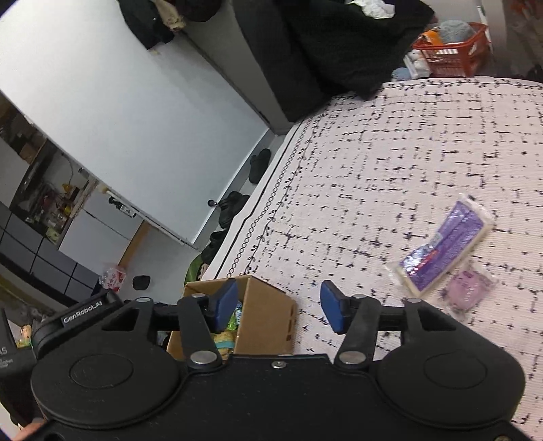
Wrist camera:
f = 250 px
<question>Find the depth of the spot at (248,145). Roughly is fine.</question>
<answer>153 cm from the camera.</answer>
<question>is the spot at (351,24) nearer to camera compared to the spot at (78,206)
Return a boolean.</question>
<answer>true</answer>
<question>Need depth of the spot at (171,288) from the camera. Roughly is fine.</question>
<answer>The spot at (171,288) sits about 141 cm away.</answer>
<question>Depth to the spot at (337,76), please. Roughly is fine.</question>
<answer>43 cm or so.</answer>
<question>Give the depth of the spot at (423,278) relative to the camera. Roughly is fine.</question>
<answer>I'd say 22 cm.</answer>
